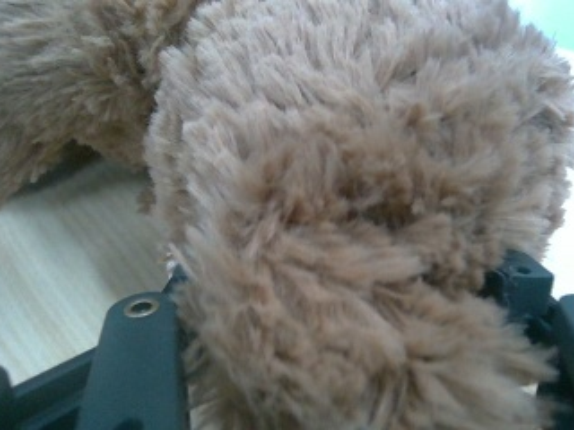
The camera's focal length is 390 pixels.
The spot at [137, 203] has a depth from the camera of 21cm.
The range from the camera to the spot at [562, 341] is 6cm.
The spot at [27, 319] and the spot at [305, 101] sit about 15cm from each other.
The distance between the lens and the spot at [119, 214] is 20cm.
